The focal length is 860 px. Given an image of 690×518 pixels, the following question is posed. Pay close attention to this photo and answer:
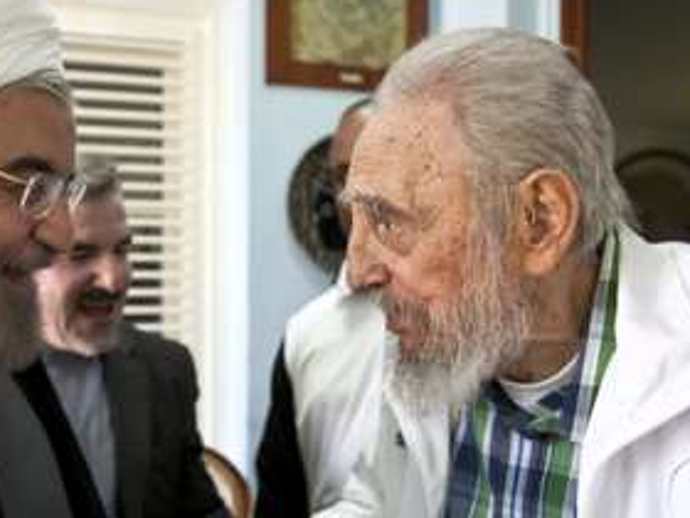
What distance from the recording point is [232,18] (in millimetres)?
3204

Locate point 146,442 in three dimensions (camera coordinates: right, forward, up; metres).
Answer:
(-0.49, 2.04, -0.45)

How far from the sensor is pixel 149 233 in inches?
125

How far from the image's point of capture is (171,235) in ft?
10.5

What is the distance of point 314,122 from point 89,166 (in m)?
1.16

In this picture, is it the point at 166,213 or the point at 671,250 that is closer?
the point at 671,250

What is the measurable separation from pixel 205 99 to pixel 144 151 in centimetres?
31

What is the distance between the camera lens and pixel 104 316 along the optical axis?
6.99 ft

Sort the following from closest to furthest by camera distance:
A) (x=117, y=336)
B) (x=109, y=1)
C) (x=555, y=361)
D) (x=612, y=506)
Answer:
(x=612, y=506) → (x=555, y=361) → (x=117, y=336) → (x=109, y=1)

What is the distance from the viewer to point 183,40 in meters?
3.19

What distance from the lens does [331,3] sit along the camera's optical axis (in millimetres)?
3255

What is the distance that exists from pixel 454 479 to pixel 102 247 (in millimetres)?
1188

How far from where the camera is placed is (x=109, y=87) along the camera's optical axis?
10.2 ft

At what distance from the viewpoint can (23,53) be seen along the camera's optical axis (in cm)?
128

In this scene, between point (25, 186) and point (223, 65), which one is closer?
point (25, 186)

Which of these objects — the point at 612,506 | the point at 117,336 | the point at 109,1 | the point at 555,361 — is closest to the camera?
the point at 612,506

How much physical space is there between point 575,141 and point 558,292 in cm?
22

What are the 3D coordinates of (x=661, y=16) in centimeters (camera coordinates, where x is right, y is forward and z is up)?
(93, 278, 72)

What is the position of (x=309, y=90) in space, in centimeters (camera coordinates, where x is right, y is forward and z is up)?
(-14, 323, 62)

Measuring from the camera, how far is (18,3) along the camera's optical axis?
4.27 ft

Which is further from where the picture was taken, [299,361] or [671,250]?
[299,361]

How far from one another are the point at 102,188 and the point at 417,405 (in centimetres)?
117

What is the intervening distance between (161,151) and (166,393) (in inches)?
50.9
